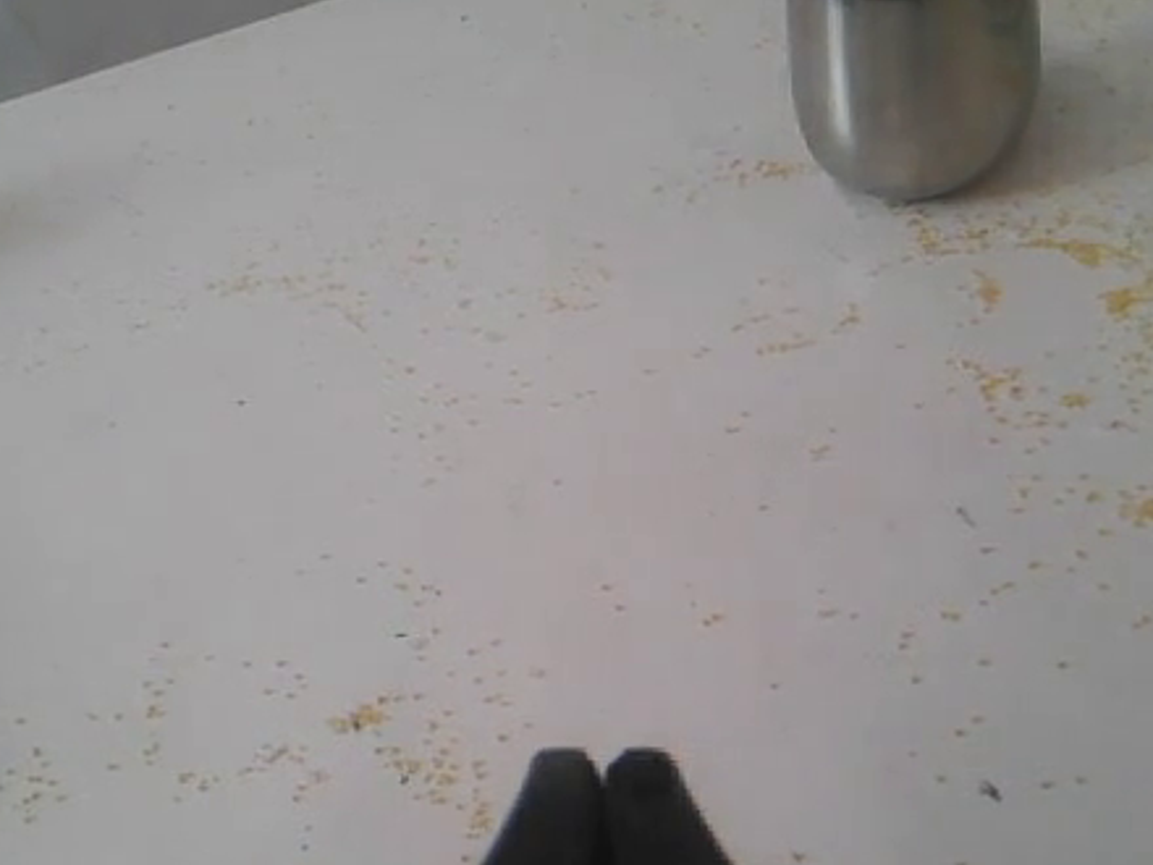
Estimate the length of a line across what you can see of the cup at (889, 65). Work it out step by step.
Actual span ≈ 7.1 cm
Endpoints: (792, 65), (1039, 65)
Span in pixels = 1039 - 792 = 247 px
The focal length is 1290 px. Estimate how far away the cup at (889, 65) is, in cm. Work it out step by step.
Distance from the camera = focal length · actual span / span in pixels = 1290 · 7.1 / 247 = 37.1 cm
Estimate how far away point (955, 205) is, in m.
0.399
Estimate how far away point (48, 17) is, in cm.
74.3
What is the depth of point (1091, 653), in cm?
27.1
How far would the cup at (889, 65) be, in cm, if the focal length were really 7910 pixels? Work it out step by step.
Distance from the camera = focal length · actual span / span in pixels = 7910 · 7.1 / 247 = 227.4 cm
